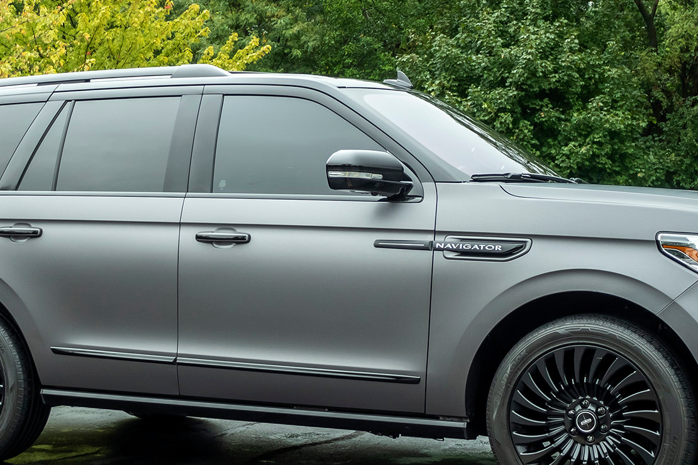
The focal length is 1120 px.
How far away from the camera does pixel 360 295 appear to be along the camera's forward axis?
5.08 metres

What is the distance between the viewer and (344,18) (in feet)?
138

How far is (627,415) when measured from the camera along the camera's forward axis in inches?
186

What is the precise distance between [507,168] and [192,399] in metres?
1.92

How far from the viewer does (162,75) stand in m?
6.02

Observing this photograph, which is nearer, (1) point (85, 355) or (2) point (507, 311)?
(2) point (507, 311)

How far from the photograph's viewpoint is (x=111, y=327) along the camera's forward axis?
567 cm

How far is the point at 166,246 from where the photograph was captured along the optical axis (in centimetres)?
553

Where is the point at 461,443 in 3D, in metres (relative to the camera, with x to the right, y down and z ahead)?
(0.68, 1.28, 6.80)

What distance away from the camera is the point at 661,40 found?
124 feet

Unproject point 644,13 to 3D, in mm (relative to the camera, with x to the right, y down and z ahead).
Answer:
(9631, -7133, 36798)

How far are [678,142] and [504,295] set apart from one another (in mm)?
32077

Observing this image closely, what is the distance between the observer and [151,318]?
219 inches

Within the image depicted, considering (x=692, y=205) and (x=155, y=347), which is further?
(x=155, y=347)

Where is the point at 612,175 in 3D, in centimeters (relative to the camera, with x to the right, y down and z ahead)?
(721, -156, 3090)

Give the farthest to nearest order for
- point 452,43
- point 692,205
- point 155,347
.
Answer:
point 452,43 → point 155,347 → point 692,205

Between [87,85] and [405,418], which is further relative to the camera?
[87,85]

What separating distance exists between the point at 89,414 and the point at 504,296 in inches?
161

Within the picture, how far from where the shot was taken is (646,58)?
117ft

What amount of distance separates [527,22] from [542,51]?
1.53 metres

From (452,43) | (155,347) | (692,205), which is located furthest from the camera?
(452,43)

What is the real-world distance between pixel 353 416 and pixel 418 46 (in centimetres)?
3648

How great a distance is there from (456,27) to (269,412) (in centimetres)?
3006
